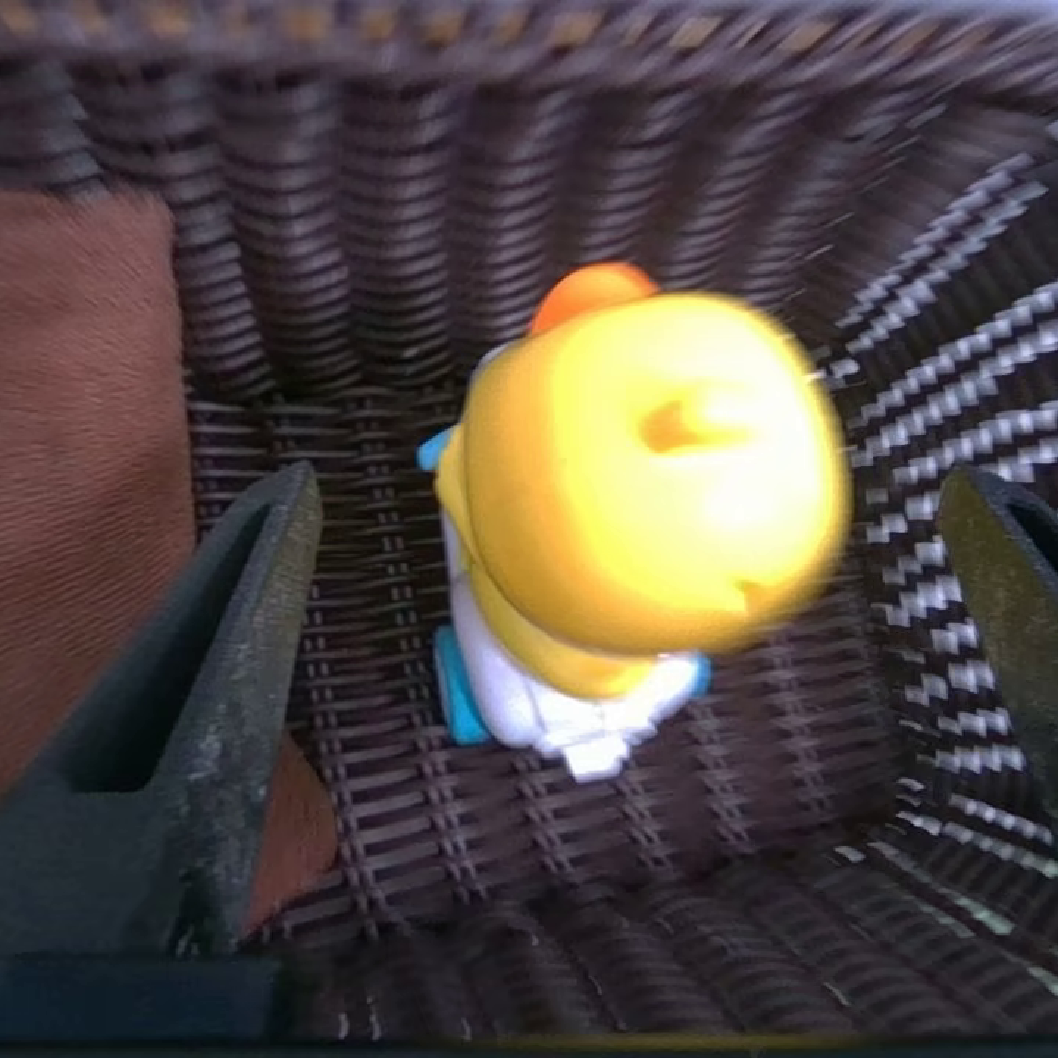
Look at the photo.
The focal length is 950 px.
<question>which is deeper the dark woven basket near <885, 166> or the yellow duck toy near <637, 465>
[1] the dark woven basket
[2] the yellow duck toy</question>
<answer>1</answer>
<question>For a 3 cm opening, is the yellow duck toy near <637, 465> narrow enough?
[1] No
[2] Yes</question>
<answer>1</answer>
